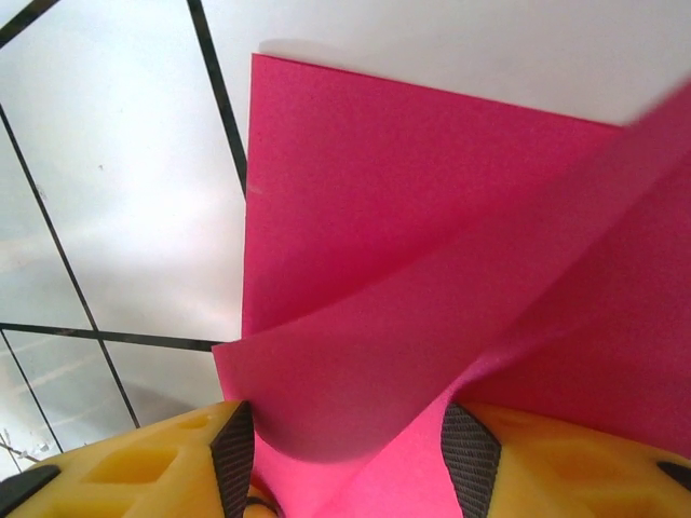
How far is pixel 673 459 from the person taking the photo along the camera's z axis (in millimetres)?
63

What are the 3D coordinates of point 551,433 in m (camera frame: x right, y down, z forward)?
(0.035, 0.029, 0.071)

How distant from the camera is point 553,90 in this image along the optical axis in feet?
0.199

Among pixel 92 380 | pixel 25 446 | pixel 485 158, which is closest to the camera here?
pixel 485 158

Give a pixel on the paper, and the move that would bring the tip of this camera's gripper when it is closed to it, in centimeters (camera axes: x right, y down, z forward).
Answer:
(410, 356), offset (1.1, -1.6, -0.9)

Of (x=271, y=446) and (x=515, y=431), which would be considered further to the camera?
(x=271, y=446)

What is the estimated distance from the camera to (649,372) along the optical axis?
6.7 centimetres

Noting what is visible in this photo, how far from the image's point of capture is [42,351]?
199mm

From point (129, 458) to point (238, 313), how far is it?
0.049 metres

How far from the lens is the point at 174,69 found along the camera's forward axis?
0.311ft

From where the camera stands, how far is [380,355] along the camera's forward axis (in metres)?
0.086

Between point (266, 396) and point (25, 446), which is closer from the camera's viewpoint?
point (266, 396)

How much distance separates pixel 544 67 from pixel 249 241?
2.73 inches

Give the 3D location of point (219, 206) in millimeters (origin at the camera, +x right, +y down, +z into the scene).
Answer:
(-30, -14, 103)

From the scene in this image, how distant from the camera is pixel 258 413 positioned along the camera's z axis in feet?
0.346

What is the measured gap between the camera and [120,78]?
0.344ft

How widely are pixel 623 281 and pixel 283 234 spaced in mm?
65
